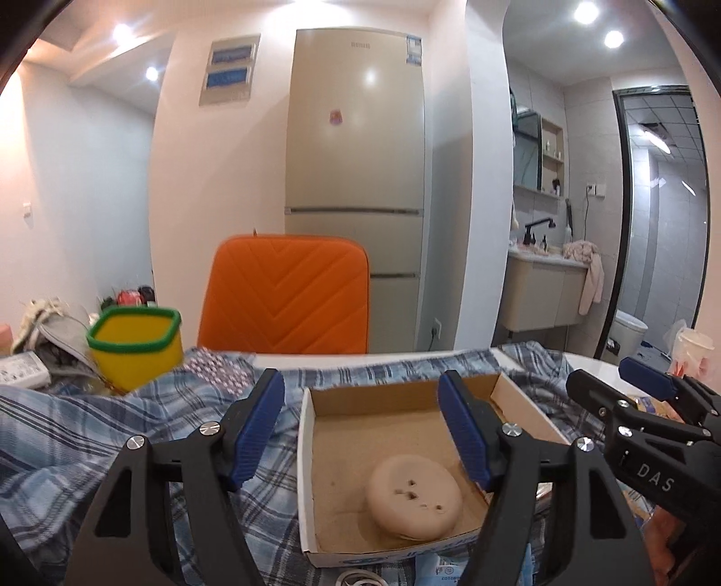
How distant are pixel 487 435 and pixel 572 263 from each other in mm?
1723

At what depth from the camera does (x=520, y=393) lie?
0.27 metres

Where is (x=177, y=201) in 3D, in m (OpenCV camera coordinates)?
(-1.046, -0.571, 1.270)

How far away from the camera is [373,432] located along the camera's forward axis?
0.901 feet

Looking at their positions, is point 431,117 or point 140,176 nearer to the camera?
point 431,117

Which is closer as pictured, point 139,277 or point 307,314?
point 307,314

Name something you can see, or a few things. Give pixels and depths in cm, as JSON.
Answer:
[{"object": "beige sponge", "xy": [415, 496], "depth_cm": 18.2}]

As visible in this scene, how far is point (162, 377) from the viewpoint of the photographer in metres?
0.27

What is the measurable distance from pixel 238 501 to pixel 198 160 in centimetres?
163.3

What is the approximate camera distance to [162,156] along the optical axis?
1.16 m

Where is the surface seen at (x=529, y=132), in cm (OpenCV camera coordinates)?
(120.0, -118.1, 140.0)

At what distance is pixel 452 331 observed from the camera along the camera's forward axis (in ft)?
4.35

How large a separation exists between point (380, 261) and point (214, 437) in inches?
39.40

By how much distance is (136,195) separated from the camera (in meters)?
2.19

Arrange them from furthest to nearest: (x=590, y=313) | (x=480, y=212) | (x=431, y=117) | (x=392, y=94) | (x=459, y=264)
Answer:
(x=590, y=313)
(x=431, y=117)
(x=459, y=264)
(x=480, y=212)
(x=392, y=94)

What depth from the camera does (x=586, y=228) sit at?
58.01 inches

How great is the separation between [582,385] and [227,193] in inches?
63.01

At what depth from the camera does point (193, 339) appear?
1.54m
